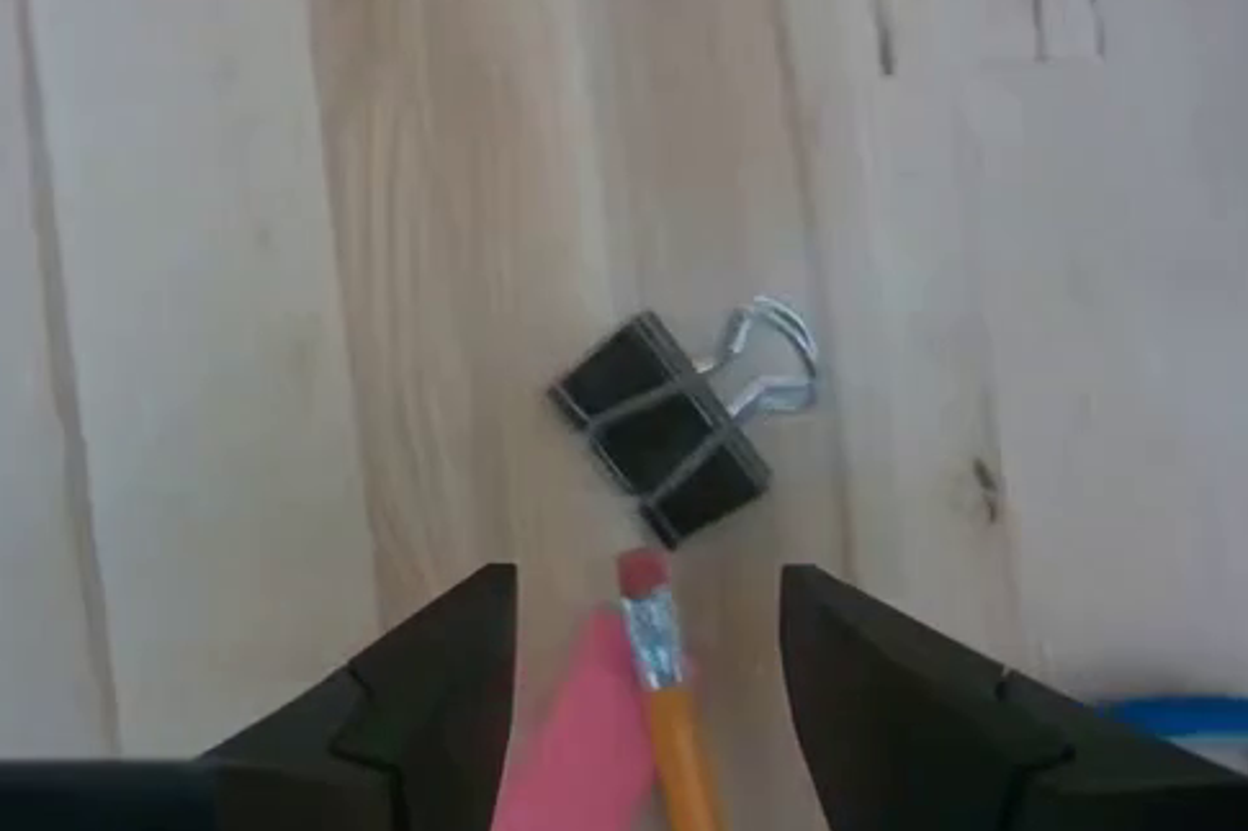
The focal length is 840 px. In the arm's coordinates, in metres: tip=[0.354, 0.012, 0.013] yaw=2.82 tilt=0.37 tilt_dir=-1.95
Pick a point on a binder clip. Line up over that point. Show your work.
Binder clip: pixel (678, 423)
Where the gripper would land: (633, 565)
Gap right in the image ≈ 0.005 m
Gap up in the image ≈ 0.022 m
Image right, in the arm's axes = (cos(yaw), sin(yaw)) = (cos(2.82), sin(2.82)) = (-0.949, 0.316)
Image up, in the arm's axes = (-sin(yaw), cos(yaw)) = (-0.316, -0.949)
Move = gap right × image right + gap up × image up = 0.005 × (-0.949, 0.316) + 0.022 × (-0.316, -0.949) = (-0.012, -0.019) m
New position = tip + move = (0.354, 0.012) + (-0.012, -0.019) = (0.342, -0.007) m
Length of the move = √((-0.012)² + (-0.019)²) = 0.022 m
Lined up before the move (within 0.02 m)? 0.022 ≥ 0.02, so no
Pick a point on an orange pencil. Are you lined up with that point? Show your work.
Orange pencil: pixel (665, 737)
Where the gripper would land: (633, 565)
Gap right in the image ≈ 0.004 m
Gap up in the image ≈ -0.026 m
Image right, in the arm's axes = (cos(yaw), sin(yaw)) = (cos(2.82), sin(2.82)) = (-0.949, 0.316)
Image up, in the arm's axes = (-sin(yaw), cos(yaw)) = (-0.316, -0.949)
Move = gap right × image right + gap up × image up = 0.004 × (-0.949, 0.316) + (-0.026) × (-0.316, -0.949) = (0.004, 0.026) m
New position = tip + move = (0.354, 0.012) + (0.004, 0.026) = (0.358, 0.038) m
Length of the move = √(0.004² + 0.026²) = 0.026 m
Lined up (within 0.02 m)? 0.026 ≥ 0.02, so no
